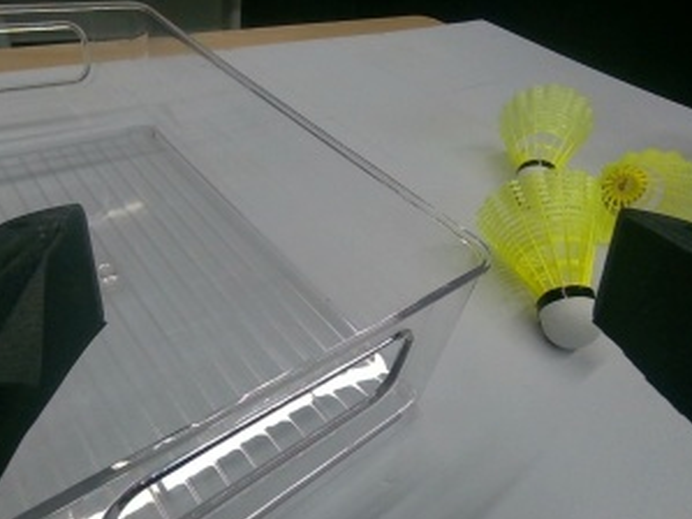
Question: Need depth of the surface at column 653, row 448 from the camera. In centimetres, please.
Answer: 20.8 centimetres

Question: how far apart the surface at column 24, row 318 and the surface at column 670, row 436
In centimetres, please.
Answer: 24.1 centimetres

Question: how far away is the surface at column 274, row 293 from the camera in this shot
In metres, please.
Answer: 0.235 metres

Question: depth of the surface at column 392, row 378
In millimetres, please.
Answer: 157 millimetres

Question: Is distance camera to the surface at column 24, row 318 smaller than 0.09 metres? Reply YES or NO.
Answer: YES

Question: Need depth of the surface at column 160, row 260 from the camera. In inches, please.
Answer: 9.4 inches

